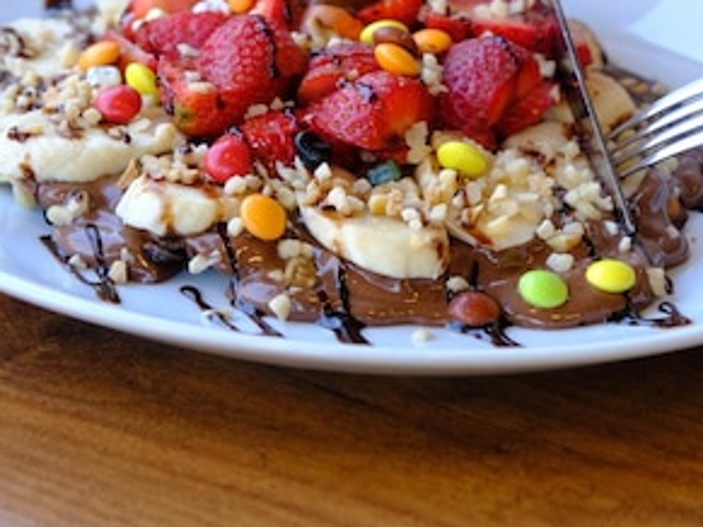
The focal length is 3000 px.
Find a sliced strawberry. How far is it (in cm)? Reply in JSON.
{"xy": [230, 73], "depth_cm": 68.0}
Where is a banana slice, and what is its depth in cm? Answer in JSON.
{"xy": [68, 151], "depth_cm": 67.4}
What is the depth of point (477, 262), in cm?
65.1
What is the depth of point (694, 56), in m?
0.777
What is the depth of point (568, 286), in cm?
64.2
